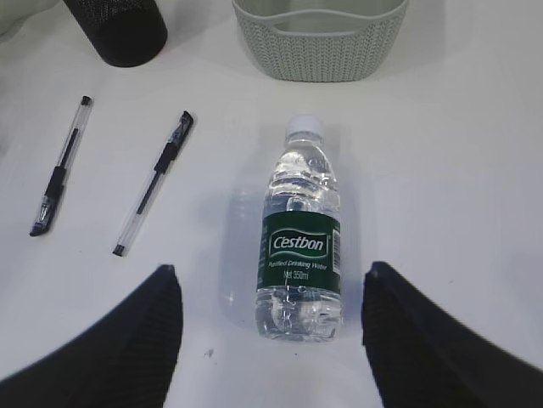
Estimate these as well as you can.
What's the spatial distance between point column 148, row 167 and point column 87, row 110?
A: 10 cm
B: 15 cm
A: 10 cm
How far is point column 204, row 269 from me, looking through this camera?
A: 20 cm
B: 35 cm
B: 35 cm
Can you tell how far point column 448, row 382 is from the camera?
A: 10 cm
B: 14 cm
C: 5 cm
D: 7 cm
D: 7 cm
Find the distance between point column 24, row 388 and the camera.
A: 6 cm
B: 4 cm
A: 6 cm
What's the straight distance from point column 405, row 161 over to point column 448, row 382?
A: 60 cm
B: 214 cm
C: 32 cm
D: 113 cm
C: 32 cm
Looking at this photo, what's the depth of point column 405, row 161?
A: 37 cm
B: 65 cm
A: 37 cm
